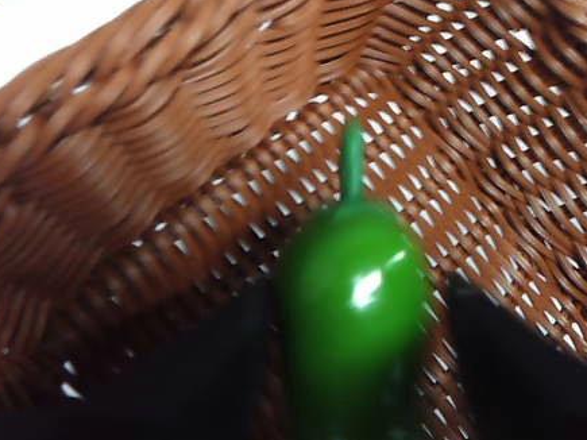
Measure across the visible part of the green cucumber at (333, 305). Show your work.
Actual size: about 3.2 cm
Opposite edges: (280, 305), (429, 305)
Size in pixels = 429 - 280 = 149 px
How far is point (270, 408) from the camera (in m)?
0.214
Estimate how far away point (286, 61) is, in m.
0.218
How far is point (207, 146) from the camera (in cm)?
21.7
